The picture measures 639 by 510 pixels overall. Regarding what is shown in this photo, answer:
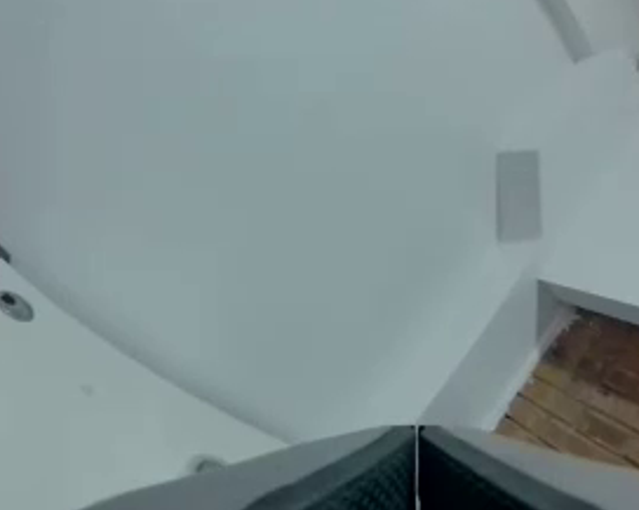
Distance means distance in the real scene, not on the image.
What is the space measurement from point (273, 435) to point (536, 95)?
1.17 metres

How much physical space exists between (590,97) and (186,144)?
1.01 m

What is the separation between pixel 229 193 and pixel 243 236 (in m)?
0.09

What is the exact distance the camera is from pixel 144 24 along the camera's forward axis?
2.069ft

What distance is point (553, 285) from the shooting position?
71.7 cm

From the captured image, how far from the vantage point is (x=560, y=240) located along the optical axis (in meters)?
0.76

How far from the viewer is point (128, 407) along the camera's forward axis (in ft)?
1.87

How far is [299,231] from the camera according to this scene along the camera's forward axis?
765 mm

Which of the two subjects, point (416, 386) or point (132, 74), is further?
point (416, 386)

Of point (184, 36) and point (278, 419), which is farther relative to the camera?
point (278, 419)

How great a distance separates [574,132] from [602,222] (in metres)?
0.25

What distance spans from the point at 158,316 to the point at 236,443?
295 millimetres

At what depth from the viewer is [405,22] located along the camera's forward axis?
74.4cm

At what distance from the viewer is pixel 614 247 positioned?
614mm

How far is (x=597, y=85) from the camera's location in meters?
0.73

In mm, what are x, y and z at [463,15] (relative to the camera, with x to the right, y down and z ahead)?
(351, -644, 773)

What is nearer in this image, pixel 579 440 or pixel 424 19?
pixel 579 440

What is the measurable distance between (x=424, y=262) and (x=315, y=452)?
31.43 inches

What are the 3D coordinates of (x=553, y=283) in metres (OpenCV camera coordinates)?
(0.540, 0.070, 0.708)

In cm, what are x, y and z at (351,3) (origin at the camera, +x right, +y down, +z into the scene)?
(4.6, -57.4, 71.2)

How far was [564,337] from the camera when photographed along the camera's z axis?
0.75 m
